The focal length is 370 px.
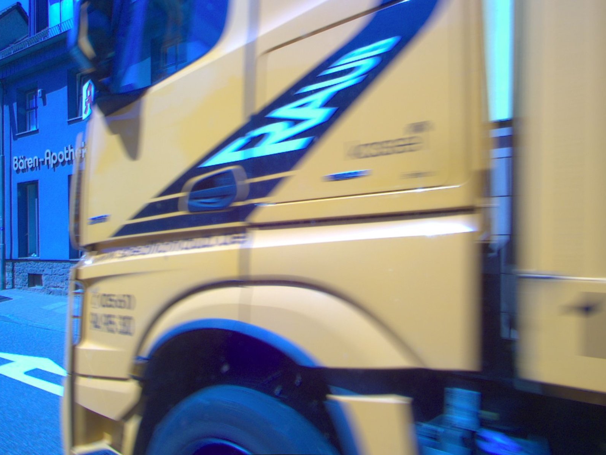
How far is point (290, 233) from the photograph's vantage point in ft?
5.26

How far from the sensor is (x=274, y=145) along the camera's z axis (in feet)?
5.35

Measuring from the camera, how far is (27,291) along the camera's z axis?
998 centimetres

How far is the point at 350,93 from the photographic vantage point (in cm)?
155

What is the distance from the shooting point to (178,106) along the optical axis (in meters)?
1.51

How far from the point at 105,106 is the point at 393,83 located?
156 centimetres

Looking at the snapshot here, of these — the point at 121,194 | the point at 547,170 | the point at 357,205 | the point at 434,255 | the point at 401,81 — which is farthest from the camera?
the point at 121,194

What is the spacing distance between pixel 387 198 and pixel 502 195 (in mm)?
443

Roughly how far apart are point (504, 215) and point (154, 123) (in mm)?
1471

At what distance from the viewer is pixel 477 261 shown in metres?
1.42

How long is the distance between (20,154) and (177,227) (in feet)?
38.5

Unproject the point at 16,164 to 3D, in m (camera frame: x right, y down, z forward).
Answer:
(-8.29, -1.75, 10.32)

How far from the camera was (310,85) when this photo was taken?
1300mm

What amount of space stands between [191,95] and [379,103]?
0.74m

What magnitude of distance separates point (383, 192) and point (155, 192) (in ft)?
3.27

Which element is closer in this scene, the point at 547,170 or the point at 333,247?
the point at 547,170

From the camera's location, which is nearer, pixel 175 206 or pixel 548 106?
pixel 548 106

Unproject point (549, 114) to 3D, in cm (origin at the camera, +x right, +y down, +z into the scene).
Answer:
(75, -33, 119)

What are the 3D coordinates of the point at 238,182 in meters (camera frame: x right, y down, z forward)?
(-0.22, -0.15, 1.25)

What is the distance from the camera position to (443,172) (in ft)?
3.90

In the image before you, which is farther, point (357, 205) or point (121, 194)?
point (121, 194)

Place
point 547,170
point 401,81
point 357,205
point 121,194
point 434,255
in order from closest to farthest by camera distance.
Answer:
point 547,170 < point 401,81 < point 434,255 < point 357,205 < point 121,194

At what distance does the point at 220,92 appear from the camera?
1331 mm
